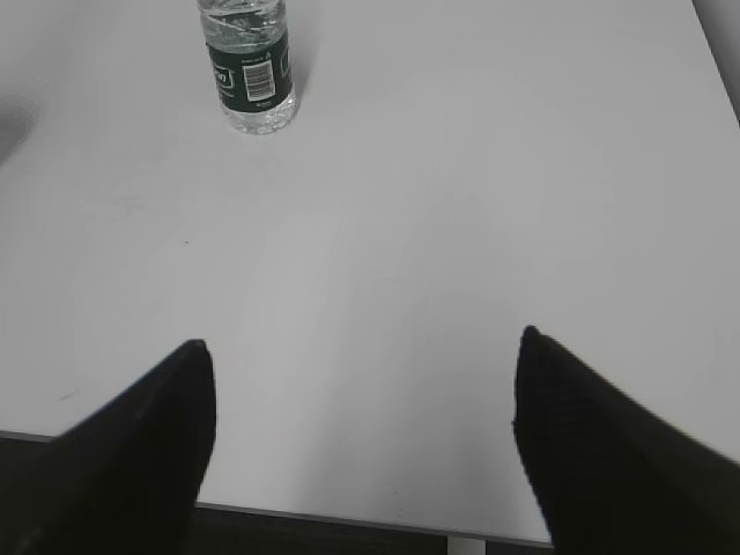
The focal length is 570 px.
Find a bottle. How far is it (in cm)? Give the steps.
Pixel: (249, 64)
Edges: (213, 69), (289, 61)
Size in pixels = √((289 - 213)² + (69 - 61)²) = 76 px
Actual size ≈ 5.5 cm
Depth = focal length × actual size / size in pixels = 570 × 5.5 / 76 = 41.2 cm
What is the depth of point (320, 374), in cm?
34.4
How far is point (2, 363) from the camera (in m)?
0.34
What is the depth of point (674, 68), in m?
0.52
